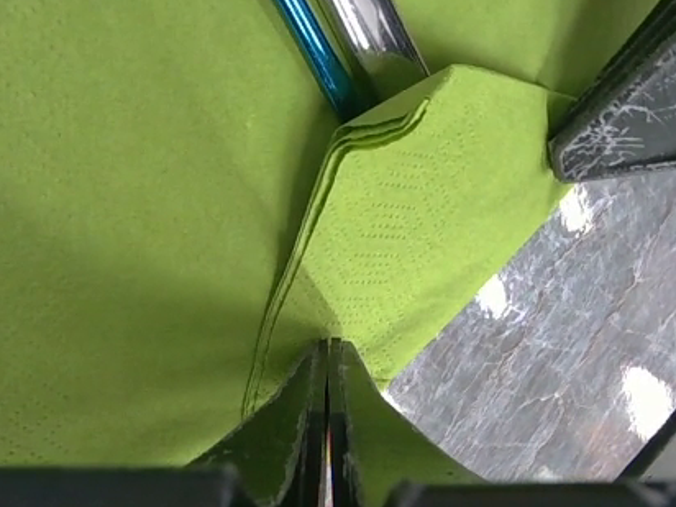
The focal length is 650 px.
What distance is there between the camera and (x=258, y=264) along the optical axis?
131 millimetres

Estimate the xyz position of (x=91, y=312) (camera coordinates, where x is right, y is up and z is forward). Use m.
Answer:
(-0.044, -0.011, 0.114)

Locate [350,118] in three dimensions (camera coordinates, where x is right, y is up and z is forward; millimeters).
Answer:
(2, 27, 130)

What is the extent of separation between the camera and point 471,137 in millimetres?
145

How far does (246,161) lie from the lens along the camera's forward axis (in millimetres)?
122

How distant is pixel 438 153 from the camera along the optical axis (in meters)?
0.141

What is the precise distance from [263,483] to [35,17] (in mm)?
74

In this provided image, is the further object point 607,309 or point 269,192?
point 607,309

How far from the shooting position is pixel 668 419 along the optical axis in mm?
324

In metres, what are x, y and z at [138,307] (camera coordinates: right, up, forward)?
(-0.037, -0.010, 0.119)

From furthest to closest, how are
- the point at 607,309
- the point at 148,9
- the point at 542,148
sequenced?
the point at 607,309 > the point at 542,148 > the point at 148,9

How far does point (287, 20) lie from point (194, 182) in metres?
0.033

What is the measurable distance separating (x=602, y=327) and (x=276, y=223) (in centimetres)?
15.7

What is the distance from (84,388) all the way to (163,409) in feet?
0.059

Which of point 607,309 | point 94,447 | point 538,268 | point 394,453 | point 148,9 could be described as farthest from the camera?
point 607,309

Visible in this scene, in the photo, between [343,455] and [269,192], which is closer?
[343,455]

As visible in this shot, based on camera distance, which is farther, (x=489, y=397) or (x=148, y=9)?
(x=489, y=397)

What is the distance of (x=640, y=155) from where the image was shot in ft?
0.533

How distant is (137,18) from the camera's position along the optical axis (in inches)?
4.02

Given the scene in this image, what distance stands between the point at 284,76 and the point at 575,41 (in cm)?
8.6

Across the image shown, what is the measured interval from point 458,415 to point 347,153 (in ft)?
0.356

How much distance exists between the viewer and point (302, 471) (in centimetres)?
7.5

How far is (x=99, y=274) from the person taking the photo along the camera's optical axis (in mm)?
112
